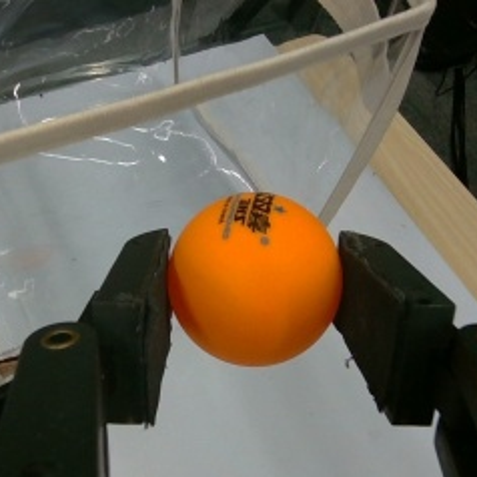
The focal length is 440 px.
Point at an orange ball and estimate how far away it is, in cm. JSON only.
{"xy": [255, 271], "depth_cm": 7.2}
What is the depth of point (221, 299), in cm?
7.4
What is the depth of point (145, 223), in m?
0.35
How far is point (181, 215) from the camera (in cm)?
35.7
